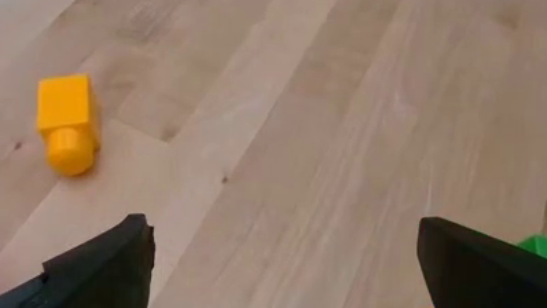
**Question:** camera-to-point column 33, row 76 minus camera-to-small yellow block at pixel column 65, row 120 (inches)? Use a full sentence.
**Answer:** From the viewpoint, point column 33, row 76 is farther than the small yellow block at pixel column 65, row 120 by approximately 2.1 inches.

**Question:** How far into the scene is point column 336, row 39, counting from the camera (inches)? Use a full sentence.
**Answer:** In this image, the depth of point column 336, row 39 is roughly 14.3 inches.

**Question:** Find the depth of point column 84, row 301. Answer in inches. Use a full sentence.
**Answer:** The picture puts point column 84, row 301 at a depth of 2.7 inches.

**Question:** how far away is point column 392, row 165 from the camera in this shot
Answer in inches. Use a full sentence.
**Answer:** The range from the camera to point column 392, row 165 is 12.1 inches.

